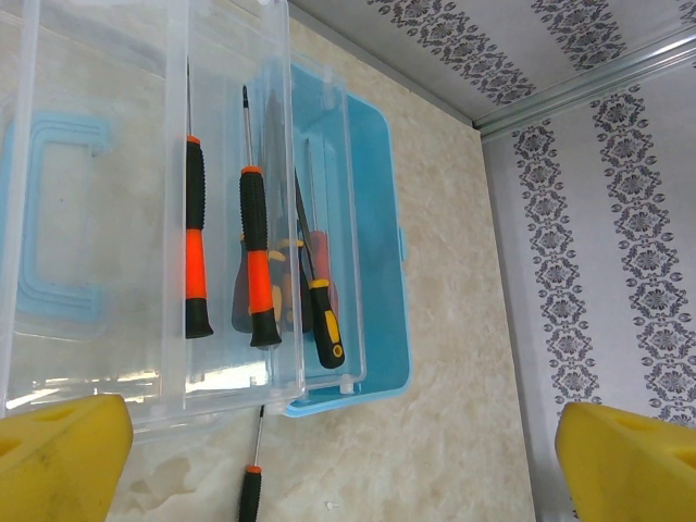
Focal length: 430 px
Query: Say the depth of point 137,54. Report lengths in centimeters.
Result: ~31.8 cm.
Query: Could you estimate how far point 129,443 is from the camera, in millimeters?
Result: ~96 mm.
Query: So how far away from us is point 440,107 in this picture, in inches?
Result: ~27.9 in.
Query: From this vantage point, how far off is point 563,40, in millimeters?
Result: ~605 mm.
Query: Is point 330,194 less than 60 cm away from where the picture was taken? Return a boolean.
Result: True
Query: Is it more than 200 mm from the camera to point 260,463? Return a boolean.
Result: True
